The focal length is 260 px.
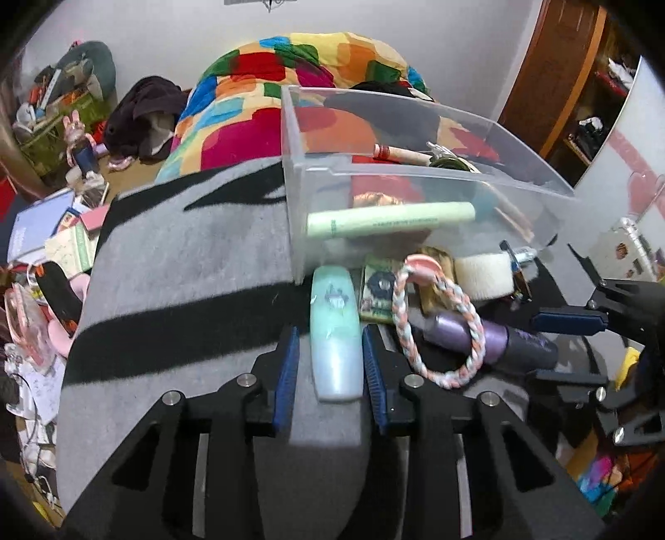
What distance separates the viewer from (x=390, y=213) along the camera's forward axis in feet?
0.42

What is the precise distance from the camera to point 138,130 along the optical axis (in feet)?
1.79

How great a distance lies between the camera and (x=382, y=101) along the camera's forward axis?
209mm

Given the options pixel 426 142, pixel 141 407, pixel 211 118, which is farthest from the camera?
pixel 211 118

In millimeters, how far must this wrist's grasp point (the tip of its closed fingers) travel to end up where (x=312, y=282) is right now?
34

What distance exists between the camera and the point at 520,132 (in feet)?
5.07

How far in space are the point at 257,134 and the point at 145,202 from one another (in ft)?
0.80

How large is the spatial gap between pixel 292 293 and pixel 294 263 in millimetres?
18

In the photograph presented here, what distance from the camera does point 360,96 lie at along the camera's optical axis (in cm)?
20.3

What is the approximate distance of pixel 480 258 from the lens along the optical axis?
0.13m

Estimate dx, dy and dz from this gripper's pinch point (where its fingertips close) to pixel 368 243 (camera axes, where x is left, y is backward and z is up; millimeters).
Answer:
(-20, -10, 49)

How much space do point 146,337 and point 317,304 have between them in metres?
0.10

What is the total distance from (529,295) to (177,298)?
0.757ft

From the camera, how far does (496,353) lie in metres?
0.11

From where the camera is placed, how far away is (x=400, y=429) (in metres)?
0.06

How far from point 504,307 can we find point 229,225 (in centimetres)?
20.1

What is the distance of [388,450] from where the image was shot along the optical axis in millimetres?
95

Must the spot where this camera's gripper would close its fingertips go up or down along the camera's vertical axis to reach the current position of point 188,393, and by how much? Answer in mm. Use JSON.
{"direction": "down", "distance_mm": 26}

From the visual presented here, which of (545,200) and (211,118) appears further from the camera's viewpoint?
(211,118)

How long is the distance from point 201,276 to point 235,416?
10.3 cm

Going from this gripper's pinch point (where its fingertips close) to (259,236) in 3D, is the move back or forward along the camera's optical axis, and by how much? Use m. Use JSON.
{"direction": "forward", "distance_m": 0.036}

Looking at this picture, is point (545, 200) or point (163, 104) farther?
point (163, 104)

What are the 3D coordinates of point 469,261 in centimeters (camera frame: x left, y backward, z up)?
(-7.8, -13.2, 0.4)

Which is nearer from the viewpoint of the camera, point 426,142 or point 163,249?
point 163,249

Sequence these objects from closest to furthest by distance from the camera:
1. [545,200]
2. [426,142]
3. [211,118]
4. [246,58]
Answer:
[545,200] < [426,142] < [211,118] < [246,58]

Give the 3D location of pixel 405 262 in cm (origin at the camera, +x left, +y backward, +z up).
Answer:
(-3.8, -13.0, 0.3)

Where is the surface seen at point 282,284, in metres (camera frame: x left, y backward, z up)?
(0.029, -0.146, -0.010)
